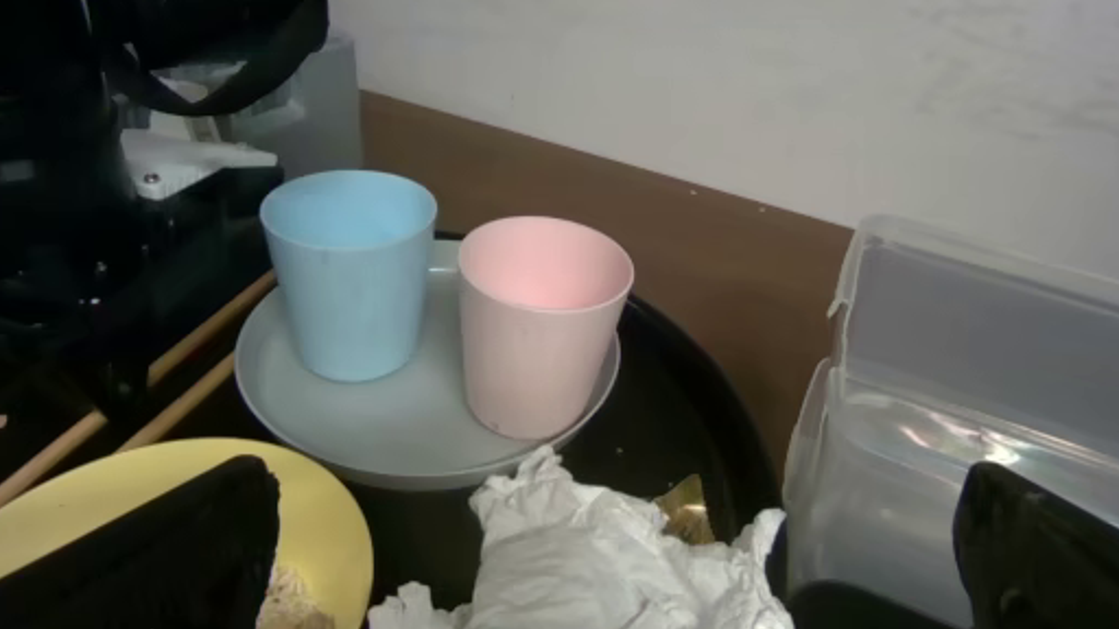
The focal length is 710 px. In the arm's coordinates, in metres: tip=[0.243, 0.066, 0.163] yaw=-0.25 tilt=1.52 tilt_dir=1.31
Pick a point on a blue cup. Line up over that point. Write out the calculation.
Blue cup: at (348, 217)
Where the gripper would land: below the picture
Gap right in the picture ≈ -0.119 m
Gap up in the picture ≈ 0.248 m
Picture right, in the arm's axes = (cos(yaw), sin(yaw)) = (cos(-0.25), sin(-0.25)) = (0.969, -0.247)
Picture up, in the arm's axes = (-sin(yaw), cos(yaw)) = (0.247, 0.969)
Move = gap right × picture right + gap up × picture up = -0.119 × (0.969, -0.247) + 0.248 × (0.247, 0.969) = (-0.054, 0.270) m
New position = tip + move = (0.243, 0.066) + (-0.054, 0.270) = (0.189, 0.336) m
Distance to move = √((-0.054)² + 0.270²) = 0.275 m
Lined up before the move (within 0.02 m)? 0.275 ≥ 0.02, so no
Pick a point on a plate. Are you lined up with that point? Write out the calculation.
Plate: at (392, 431)
Where the gripper would land: below the picture
Gap right in the picture ≈ -0.079 m
Gap up in the picture ≈ 0.179 m
Picture right, in the arm's axes = (cos(yaw), sin(yaw)) = (cos(-0.25), sin(-0.25)) = (0.969, -0.247)
Picture up, in the arm's axes = (-sin(yaw), cos(yaw)) = (0.247, 0.969)
Move = gap right × picture right + gap up × picture up = -0.079 × (0.969, -0.247) + 0.179 × (0.247, 0.969) = (-0.032, 0.193) m
New position = tip + move = (0.243, 0.066) + (-0.032, 0.193) = (0.211, 0.259) m
Distance to move = √((-0.032)² + 0.193²) = 0.196 m
Lined up (within 0.02 m)? 0.196 ≥ 0.02, so no
